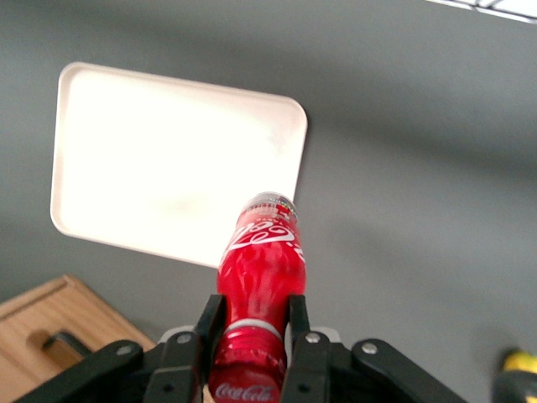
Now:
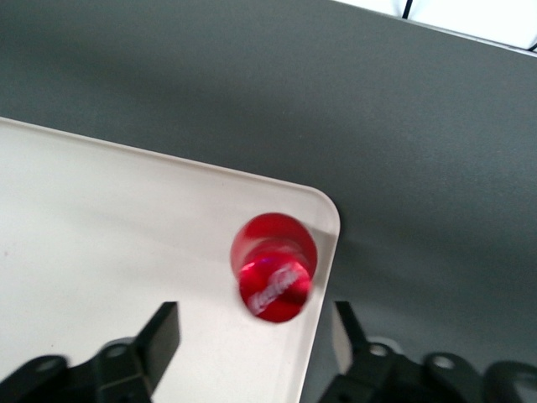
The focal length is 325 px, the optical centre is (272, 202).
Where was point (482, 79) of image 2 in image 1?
[401, 23]
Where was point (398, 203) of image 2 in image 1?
[345, 112]
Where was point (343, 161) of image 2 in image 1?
[309, 85]
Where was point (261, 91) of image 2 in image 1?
[253, 41]
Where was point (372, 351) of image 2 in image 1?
on the gripper
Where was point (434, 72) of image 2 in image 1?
[368, 20]
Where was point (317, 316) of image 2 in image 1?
[295, 187]
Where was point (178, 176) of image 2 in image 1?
[202, 101]
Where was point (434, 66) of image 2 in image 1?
[368, 16]
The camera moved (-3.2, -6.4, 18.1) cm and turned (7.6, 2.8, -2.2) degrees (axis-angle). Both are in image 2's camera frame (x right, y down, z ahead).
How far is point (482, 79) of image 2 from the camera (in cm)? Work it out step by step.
In image 1: (401, 23)
Lens distortion: small
With the camera's turn undone = (401, 23) rotated by (-7.6, -2.8, 2.2) degrees = (381, 82)
Parallax in x = 381 - 482 = -101 px
Pixels from centre = 381 - 272 = 109 px
Depth = (focal length * move right - pixels from centre * move ahead) / parallax = (325 * (-3.2) - 109 * 18.1) / (-101) = (-1040 - 1972.9) / (-101) = -3012.9 / (-101) = 29.8 cm
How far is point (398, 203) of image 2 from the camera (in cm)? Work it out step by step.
In image 1: (345, 112)
Lens distortion: small
With the camera's turn undone = (345, 112) rotated by (-7.6, -2.8, 2.2) degrees = (329, 160)
Parallax in x = 329 - 398 = -69 px
Pixels from centre = 329 - 272 = 57 px
Depth = (focal length * move right - pixels from centre * move ahead) / parallax = (325 * (-3.2) - 57 * 18.1) / (-69) = (-1040 - 1031.7) / (-69) = -2071.7 / (-69) = 30.0 cm
